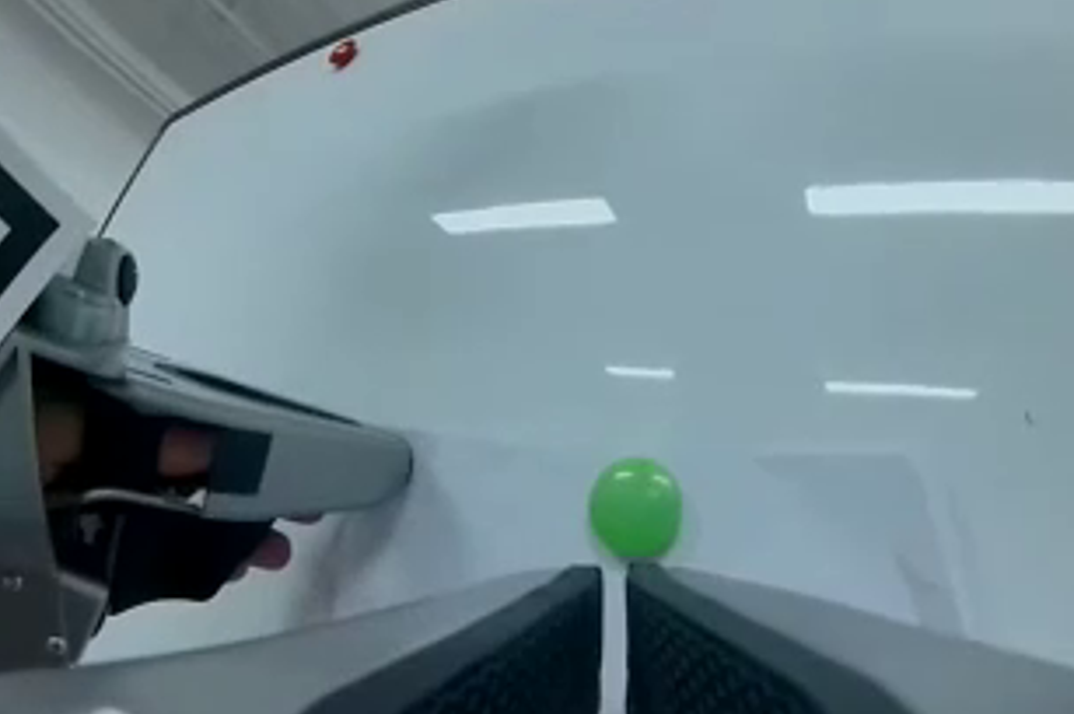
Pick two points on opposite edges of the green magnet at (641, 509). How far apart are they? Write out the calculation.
Physical size: about 2.8 cm
Edge pixels: (589, 509), (680, 509)
Size in pixels = 680 - 589 = 91 px
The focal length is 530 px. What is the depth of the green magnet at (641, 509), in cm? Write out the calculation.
Depth = focal length * physical size / size in pixels = 530 * 2.8 / 91 = 16.3 cm
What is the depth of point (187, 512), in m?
0.13
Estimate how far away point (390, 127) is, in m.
0.32
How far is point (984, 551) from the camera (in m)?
0.12
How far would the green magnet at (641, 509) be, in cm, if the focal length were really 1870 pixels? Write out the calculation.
Depth = focal length * physical size / size in pixels = 1870 * 2.8 / 91 = 57.5 cm
